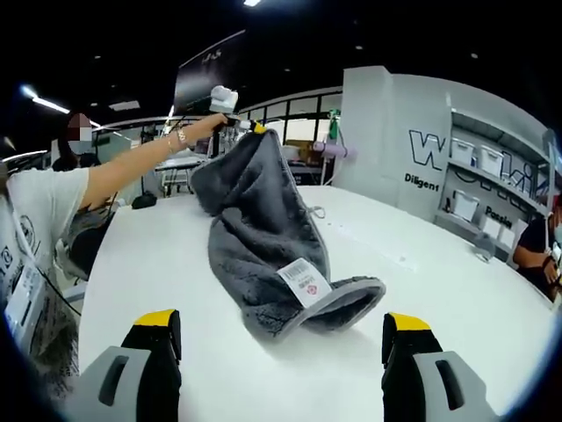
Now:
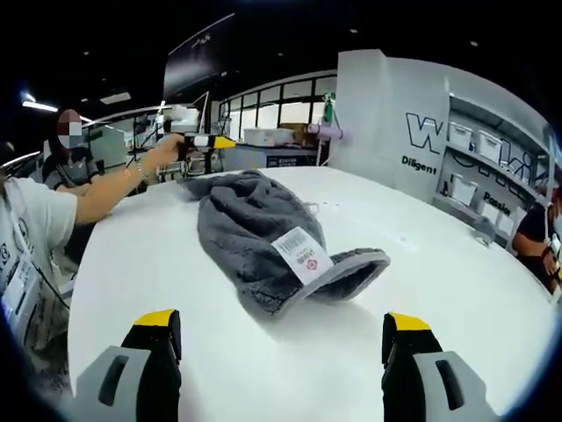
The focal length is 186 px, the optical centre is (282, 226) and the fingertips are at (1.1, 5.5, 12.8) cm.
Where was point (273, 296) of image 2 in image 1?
[276, 318]
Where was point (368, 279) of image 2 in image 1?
[365, 308]
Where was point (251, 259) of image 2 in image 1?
[255, 285]
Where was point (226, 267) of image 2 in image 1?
[233, 291]
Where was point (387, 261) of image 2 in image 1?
[383, 289]
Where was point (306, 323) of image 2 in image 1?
[307, 347]
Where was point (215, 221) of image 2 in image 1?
[224, 244]
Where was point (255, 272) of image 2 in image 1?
[259, 297]
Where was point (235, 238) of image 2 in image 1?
[241, 264]
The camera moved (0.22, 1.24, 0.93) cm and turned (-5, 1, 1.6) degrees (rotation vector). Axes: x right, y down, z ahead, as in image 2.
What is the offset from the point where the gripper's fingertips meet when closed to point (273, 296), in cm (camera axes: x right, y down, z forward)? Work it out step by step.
Match in image 1: (276, 318)
Lens distortion: small
With the camera's turn undone = (276, 318) rotated by (5, -1, -1.6) degrees = (275, 299)
Shift in y = 299 - 296 = 3 px, too small to triangulate
Depth ~ 17.4 cm
Right of the camera ~ -0.8 cm
Down from the camera ~ 6.9 cm
Offset = (right, down, depth) - fingertips = (-0.8, 6.9, 17.4) - (1.1, 5.5, 12.8) = (-1.9, 1.4, 4.6) cm
Would the fingertips close on that exact spot? no
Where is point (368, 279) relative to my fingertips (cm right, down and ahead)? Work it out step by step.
Match in image 1: (365, 308)
Lens distortion: too large to triangulate
Depth ~ 16.4 cm
Right of the camera ~ 8.5 cm
Down from the camera ~ 5.2 cm
Offset = (right, down, depth) - fingertips = (8.5, 5.2, 16.4) - (1.1, 5.5, 12.8) = (7.4, -0.3, 3.6) cm
Would the fingertips close on that exact spot? no
